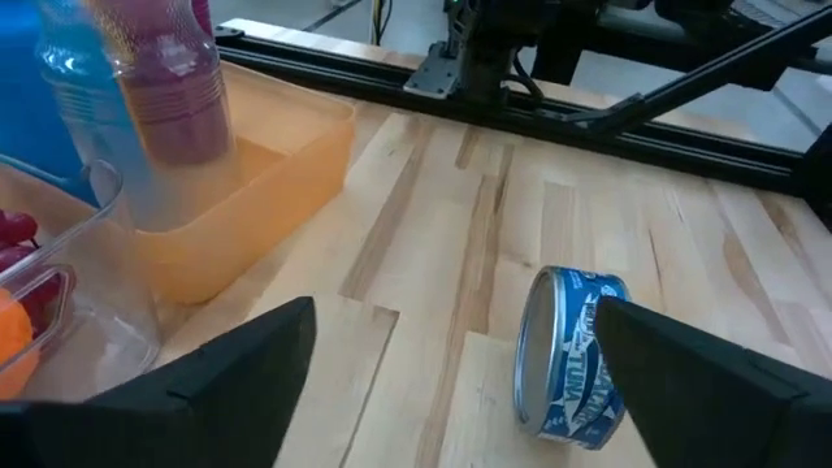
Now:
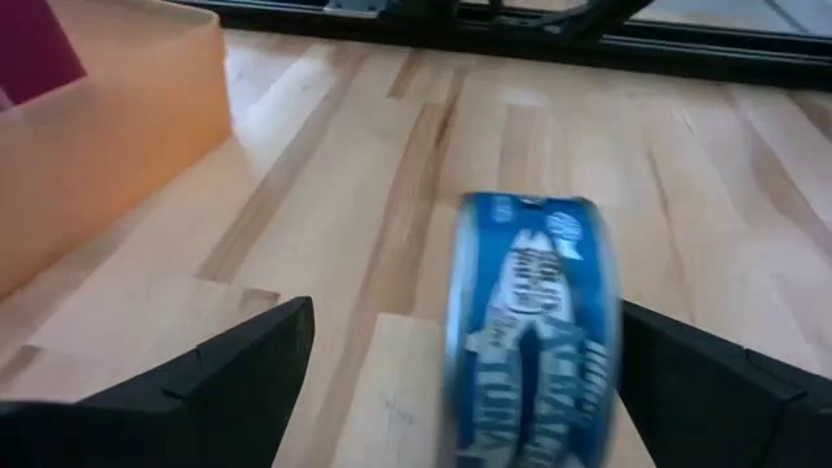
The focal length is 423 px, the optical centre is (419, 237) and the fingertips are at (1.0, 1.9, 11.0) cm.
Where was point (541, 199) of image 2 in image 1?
[593, 275]
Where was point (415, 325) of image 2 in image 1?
[490, 342]
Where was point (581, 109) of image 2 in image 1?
[601, 189]
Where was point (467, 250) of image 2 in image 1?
[560, 302]
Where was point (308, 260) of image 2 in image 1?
[414, 289]
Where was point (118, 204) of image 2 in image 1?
[280, 235]
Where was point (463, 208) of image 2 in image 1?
[554, 277]
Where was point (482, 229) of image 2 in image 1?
[567, 291]
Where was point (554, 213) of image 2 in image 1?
[604, 286]
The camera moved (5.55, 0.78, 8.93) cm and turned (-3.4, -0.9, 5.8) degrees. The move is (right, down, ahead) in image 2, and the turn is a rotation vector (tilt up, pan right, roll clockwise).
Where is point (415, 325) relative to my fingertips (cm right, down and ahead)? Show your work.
Same point in image 1: (490, 342)
Lens distortion: small
With the camera's turn undone = (490, 342) rotated by (3.4, 0.9, -5.8) degrees = (505, 308)
Disparity in x = 505 - 415 = 90 px
Pixels from centre = 505 - 419 = 86 px
Depth = (focal length * move right - pixels from centre * move ahead) / disparity = (423 * 5.55 - 86 * 8.93) / 90 = (2347.65 - 767.98) / 90 = 1579.67 / 90 = 17.6 cm
Right of the camera = (x - centre x) * depth / focal length = (415 - 419) * 17.6 / 423 = -0.2 cm
Down from the camera = (y - centre y) * depth / focal length = (325 - 237) * 17.6 / 423 = 3.7 cm
From the fingertips = (right, down, depth) - fingertips = (-0.2, 3.7, 17.6) - (1.0, 1.9, 11.0) = (-1.2, 1.8, 6.6) cm
Between the fingers? no
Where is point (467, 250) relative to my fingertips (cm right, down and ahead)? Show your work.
Same point in image 1: (560, 302)
Lens distortion: small
With the camera's turn undone = (560, 302) rotated by (3.4, 0.9, -5.8) degrees = (571, 262)
Disparity in x = 571 - 467 = 104 px
Pixels from centre = 571 - 419 = 152 px
Depth = (focal length * move right - pixels from centre * move ahead) / disparity = (423 * 5.55 - 152 * 8.93) / 104 = (2347.65 - 1357.36) / 104 = 990.29 / 104 = 9.5 cm
Right of the camera = (x - centre x) * depth / focal length = (467 - 419) * 9.5 / 423 = 1.1 cm
Down from the camera = (y - centre y) * depth / focal length = (250 - 237) * 9.5 / 423 = 0.3 cm
From the fingertips = (right, down, depth) - fingertips = (1.1, 0.3, 9.5) - (1.0, 1.9, 11.0) = (0.1, -1.6, -1.5) cm
Between the fingers? no
